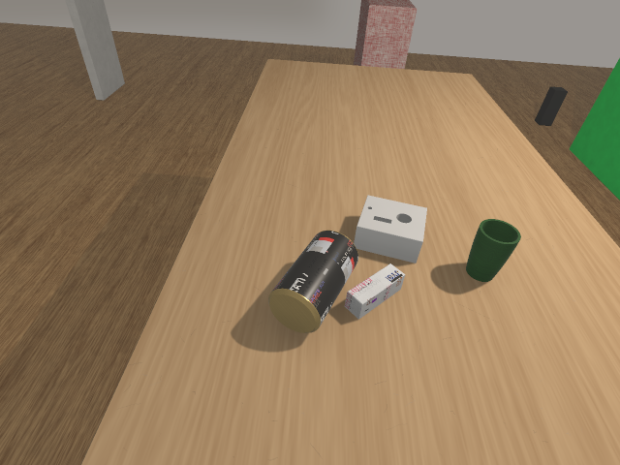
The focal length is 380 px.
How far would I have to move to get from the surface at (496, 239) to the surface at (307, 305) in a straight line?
11.4 inches

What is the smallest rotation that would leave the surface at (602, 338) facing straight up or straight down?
0 deg

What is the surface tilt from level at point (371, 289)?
1 deg

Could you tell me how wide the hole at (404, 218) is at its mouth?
0.9 inches

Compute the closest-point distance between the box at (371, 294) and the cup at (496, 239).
4.0 inches

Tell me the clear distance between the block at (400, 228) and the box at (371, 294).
1.7 inches

